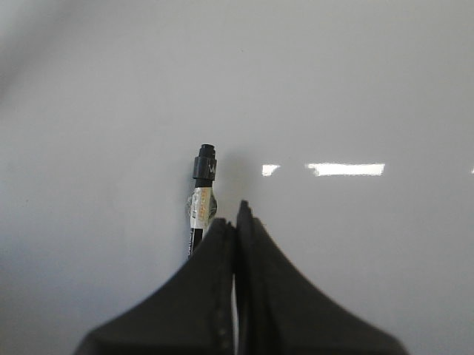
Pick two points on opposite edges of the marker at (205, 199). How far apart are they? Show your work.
Physical size ≈ 2.3 cm
Endpoints: (191, 199), (215, 200)
Size in the image = √((215 - 191)² + (200 - 199)²) = 24 px
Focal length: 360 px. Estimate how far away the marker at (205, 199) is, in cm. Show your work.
Depth = focal length × physical size / size in the image = 360 × 2.3 / 24 = 34.5 cm
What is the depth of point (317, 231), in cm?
36.5
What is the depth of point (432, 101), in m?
0.380
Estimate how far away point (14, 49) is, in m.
0.394
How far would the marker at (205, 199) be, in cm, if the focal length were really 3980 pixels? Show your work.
Depth = focal length × physical size / size in the image = 3980 × 2.3 / 24 = 381.4 cm
